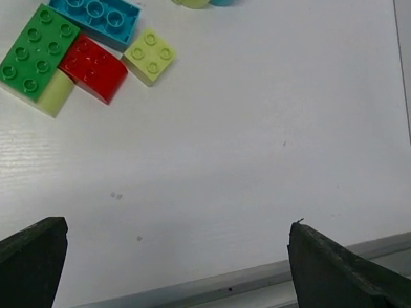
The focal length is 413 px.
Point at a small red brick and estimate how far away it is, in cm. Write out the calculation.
Location: (92, 67)
Edge pixels: (69, 51), (120, 86)
Apparent size = √((120 - 69)² + (86 - 51)²) = 62 px
Actual size ≈ 4.5 cm
Depth = focal length · actual size / apparent size = 413 · 4.5 / 62 = 30.0 cm
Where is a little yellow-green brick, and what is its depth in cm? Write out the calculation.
Location: (149, 51)
Edge pixels: (134, 72), (164, 40)
Apparent size = √((164 - 134)² + (72 - 40)²) = 44 px
Actual size ≈ 3.5 cm
Depth = focal length · actual size / apparent size = 413 · 3.5 / 44 = 32.9 cm
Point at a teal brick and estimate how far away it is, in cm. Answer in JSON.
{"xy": [94, 10], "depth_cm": 31.8}
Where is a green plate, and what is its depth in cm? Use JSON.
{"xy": [35, 50], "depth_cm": 28.8}
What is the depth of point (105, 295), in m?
0.335
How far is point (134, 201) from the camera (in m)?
0.341
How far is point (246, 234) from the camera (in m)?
0.376
